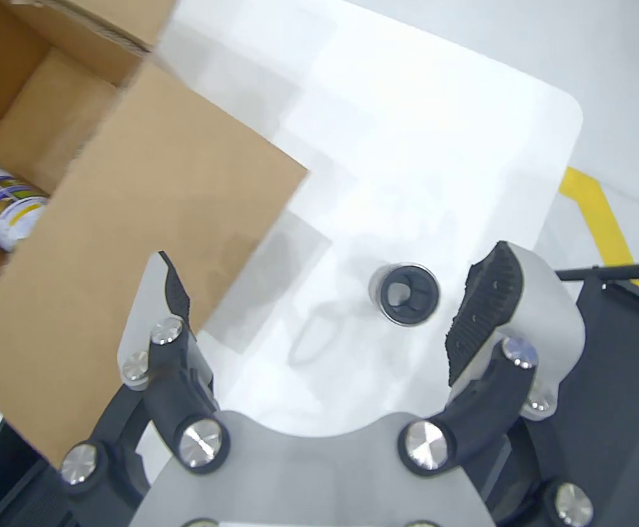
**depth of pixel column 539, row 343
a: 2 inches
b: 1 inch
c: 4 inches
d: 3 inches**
d: 3 inches

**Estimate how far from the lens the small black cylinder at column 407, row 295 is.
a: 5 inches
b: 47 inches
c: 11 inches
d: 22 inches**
c: 11 inches

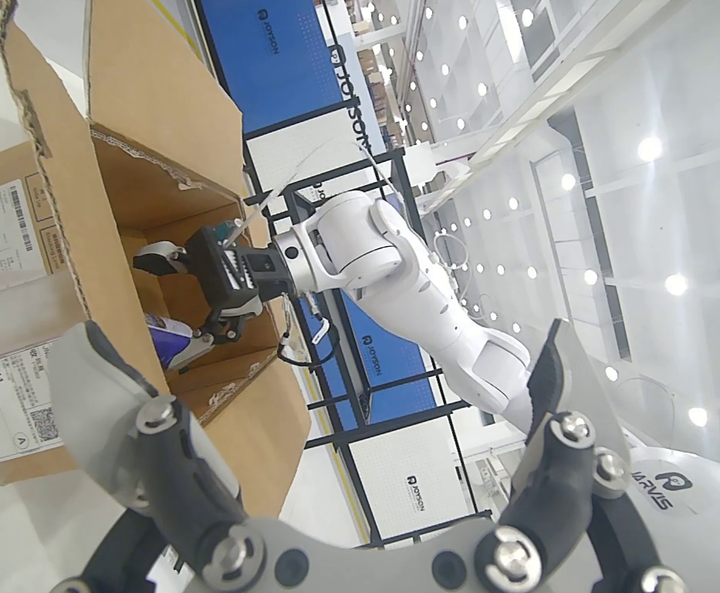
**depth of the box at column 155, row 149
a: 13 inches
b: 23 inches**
a: 13 inches

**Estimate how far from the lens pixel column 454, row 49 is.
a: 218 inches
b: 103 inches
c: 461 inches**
a: 218 inches

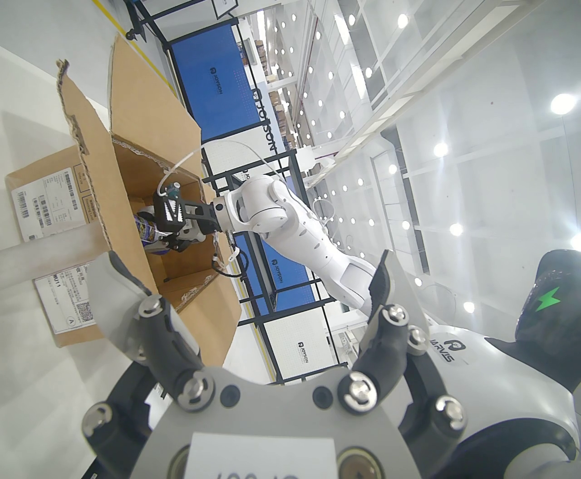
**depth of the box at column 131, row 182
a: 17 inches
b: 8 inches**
a: 17 inches

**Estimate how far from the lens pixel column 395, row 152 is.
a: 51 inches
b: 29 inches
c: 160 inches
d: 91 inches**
c: 160 inches

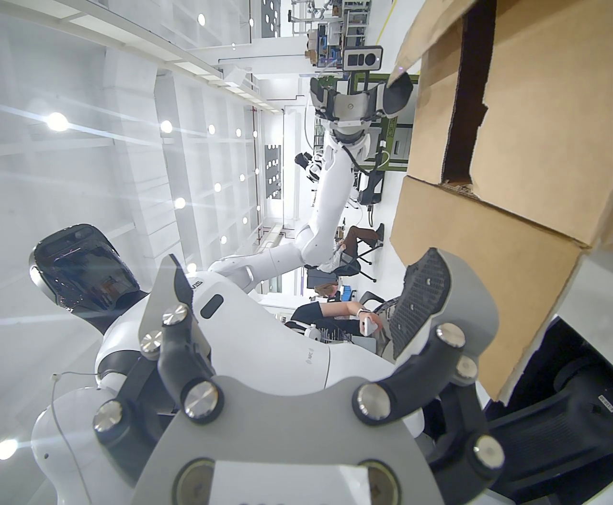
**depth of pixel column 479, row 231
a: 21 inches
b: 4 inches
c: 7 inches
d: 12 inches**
c: 7 inches

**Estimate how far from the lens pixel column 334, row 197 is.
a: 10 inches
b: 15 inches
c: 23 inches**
c: 23 inches

